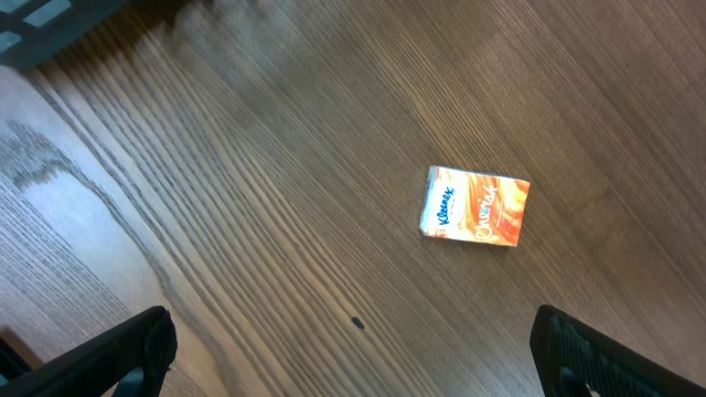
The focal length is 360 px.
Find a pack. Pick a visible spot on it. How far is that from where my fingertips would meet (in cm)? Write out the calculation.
Where the fingertips would meet: pixel (350, 326), depth ≈ 9.5 cm
Pack: pixel (475, 206), depth ≈ 26.6 cm
Ahead = object depth − fingertip depth = 26.6 − 9.5 = 17.1 cm
Right of the fingertips ≈ 9.1 cm
Down from the fingertips ≈ -2.8 cm
Distance = √(ahead² + right² + down²) = √(17.1² + 9.1² + (-2.8)²) = 19.6 cm
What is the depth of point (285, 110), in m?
0.278
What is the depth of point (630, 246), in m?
0.313
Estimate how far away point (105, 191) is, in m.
0.269
